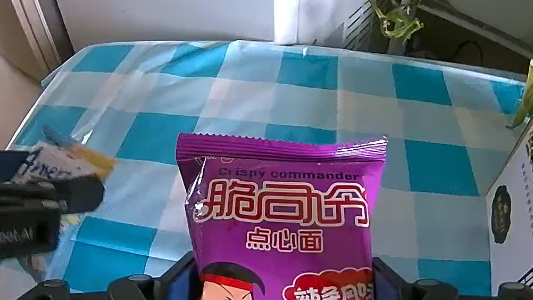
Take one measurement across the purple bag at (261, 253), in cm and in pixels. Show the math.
Physical size ≈ 5.7 cm
Edges: (193, 252), (371, 256)
Size in the image = √((371 - 193)² + (256 - 252)²) = 178 px
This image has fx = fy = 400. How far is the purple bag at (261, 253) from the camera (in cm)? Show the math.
Depth = focal length × physical size / size in the image = 400 × 5.7 / 178 = 12.8 cm
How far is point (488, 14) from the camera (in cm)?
51.6
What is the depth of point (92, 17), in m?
0.582
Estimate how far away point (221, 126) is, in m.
0.319
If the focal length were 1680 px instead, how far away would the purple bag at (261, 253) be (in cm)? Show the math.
Depth = focal length × physical size / size in the image = 1680 × 5.7 / 178 = 53.8 cm
